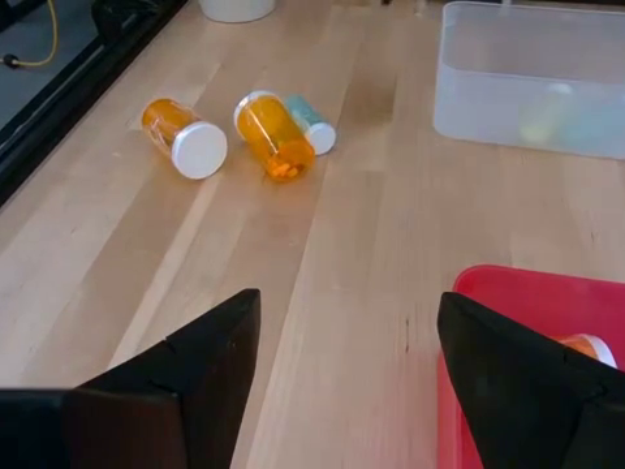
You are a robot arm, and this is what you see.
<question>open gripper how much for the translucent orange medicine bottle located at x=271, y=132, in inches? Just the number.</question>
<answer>1.6</answer>
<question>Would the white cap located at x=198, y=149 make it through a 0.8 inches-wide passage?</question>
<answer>No</answer>
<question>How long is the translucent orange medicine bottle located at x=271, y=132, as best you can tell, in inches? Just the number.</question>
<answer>3.1</answer>
